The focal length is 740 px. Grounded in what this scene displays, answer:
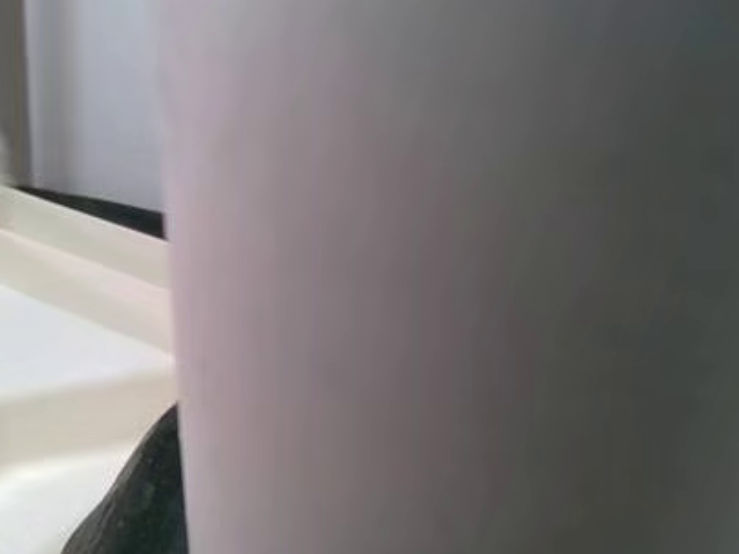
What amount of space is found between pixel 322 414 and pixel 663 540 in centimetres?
2.6

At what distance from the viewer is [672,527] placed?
0.053m

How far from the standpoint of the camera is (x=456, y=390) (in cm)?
5.0

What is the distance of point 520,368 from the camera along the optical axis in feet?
0.160

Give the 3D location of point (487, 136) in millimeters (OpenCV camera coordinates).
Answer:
(7, -8, 44)

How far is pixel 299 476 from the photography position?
0.056 m

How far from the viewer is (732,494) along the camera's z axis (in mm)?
54

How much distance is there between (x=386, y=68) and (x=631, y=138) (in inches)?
0.59

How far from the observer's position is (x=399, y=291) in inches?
1.91

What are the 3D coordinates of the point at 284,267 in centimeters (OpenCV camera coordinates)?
(-0.6, -0.1, 5.2)

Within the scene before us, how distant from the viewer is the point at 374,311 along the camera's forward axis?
0.162ft

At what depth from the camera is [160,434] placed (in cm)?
7.5

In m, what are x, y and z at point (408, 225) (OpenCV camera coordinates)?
(0.002, -0.003, 0.047)

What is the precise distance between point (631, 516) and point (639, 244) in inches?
0.80

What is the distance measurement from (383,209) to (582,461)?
2.2 cm

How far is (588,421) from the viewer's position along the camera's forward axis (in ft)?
0.164
